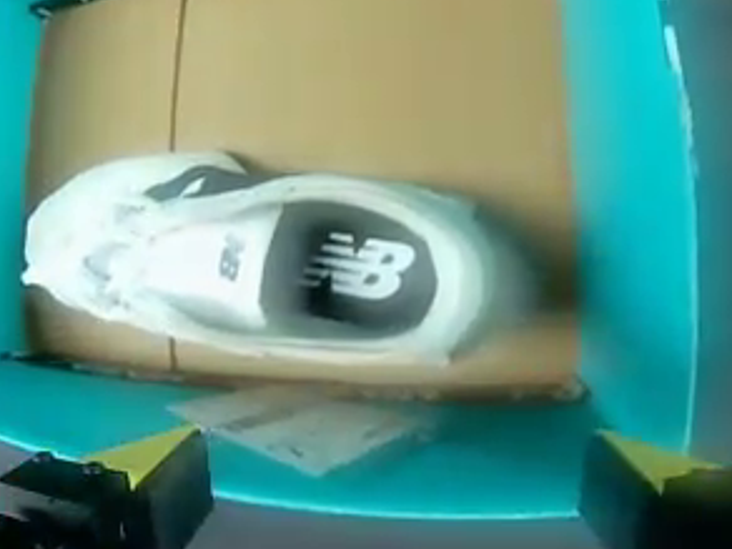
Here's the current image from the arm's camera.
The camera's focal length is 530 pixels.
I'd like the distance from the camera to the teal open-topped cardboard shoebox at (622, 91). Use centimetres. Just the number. 18.7
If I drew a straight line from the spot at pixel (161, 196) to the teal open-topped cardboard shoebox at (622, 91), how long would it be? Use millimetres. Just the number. 225
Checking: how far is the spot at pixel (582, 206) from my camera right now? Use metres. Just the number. 0.269
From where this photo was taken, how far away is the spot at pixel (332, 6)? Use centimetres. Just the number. 30.3
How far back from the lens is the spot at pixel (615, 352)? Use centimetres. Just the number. 21.7
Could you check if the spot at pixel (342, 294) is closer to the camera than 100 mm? Nope.
